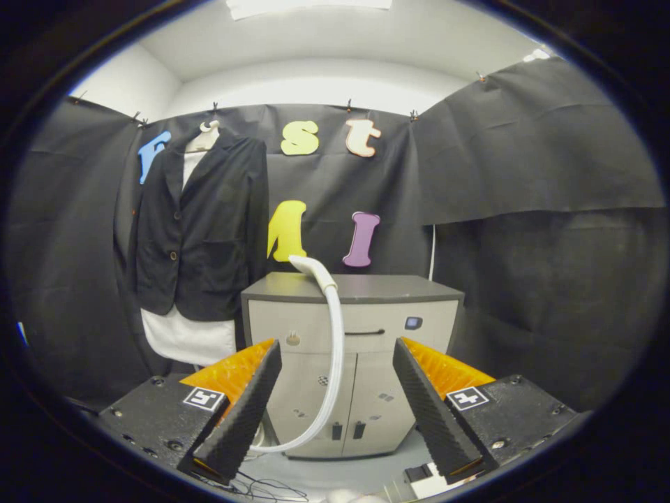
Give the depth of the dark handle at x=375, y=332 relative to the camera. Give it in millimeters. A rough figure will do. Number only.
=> 507
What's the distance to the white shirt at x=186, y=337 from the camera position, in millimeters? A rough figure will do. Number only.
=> 511
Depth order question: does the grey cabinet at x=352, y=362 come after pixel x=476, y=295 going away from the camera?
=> nope
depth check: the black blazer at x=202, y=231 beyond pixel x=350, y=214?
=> nope
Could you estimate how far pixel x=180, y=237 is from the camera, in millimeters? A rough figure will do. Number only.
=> 523
